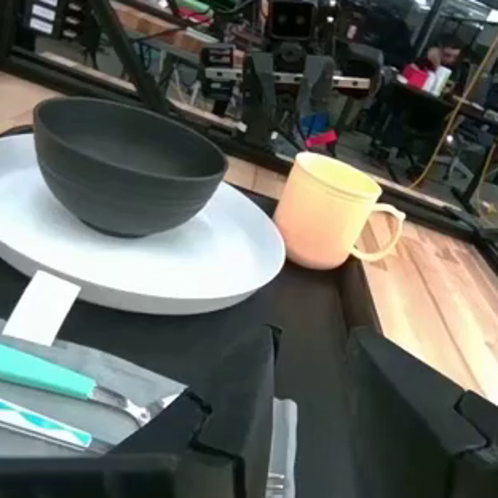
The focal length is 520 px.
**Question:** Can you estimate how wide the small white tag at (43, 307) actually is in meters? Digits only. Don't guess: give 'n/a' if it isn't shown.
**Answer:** 0.026

